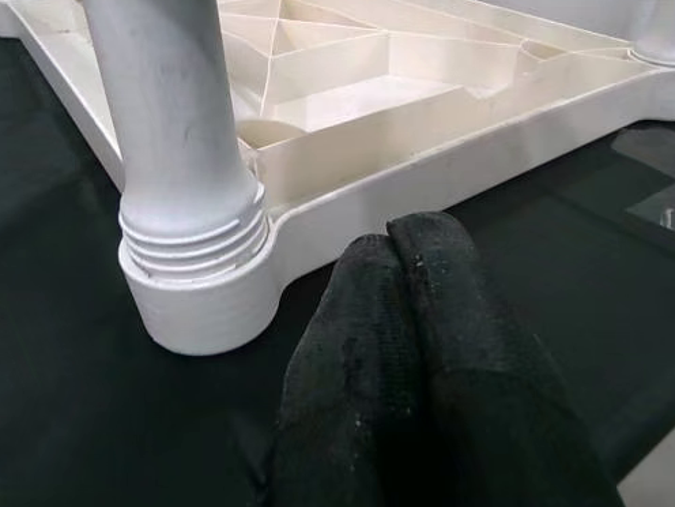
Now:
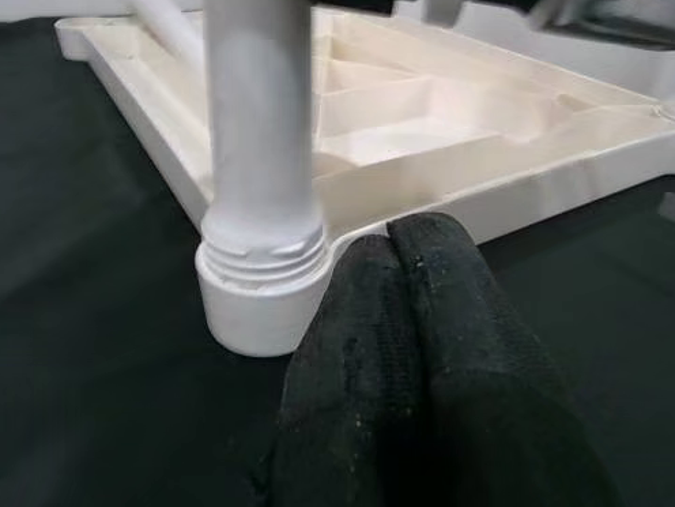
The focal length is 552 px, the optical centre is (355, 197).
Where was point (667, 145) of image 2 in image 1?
[641, 89]
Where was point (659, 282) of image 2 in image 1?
[636, 236]
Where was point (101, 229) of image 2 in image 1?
[32, 220]
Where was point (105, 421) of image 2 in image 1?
[29, 439]
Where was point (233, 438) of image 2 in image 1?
[173, 445]
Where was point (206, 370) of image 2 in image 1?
[144, 370]
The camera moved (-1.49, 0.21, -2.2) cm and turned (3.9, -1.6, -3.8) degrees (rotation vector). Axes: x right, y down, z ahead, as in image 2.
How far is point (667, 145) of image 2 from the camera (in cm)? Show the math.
In image 1: (641, 89)
Lens distortion: small
With the camera's turn undone = (641, 89) rotated by (-3.9, 1.6, 3.8) degrees = (663, 146)
Shift in x = 663 − 667 = -4 px, too small to triangulate
Estimated depth ≈ 35.3 cm
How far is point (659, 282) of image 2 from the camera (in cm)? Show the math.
In image 1: (636, 236)
Lens distortion: small
With the camera's turn undone = (636, 236) rotated by (-3.9, 1.6, 3.8) degrees = (654, 294)
Shift in y = 294 − 282 = 12 px
Pixels from centre = 294 − 197 = 97 px
Depth = (focal length × move down − pixels from centre × move ahead) ÷ shift = (552 × 0.21 − 97 × (-2.2)) ÷ 12 = (115.92 − (-213.4)) ÷ 12 = 329.32 ÷ 12 = 27.4 cm
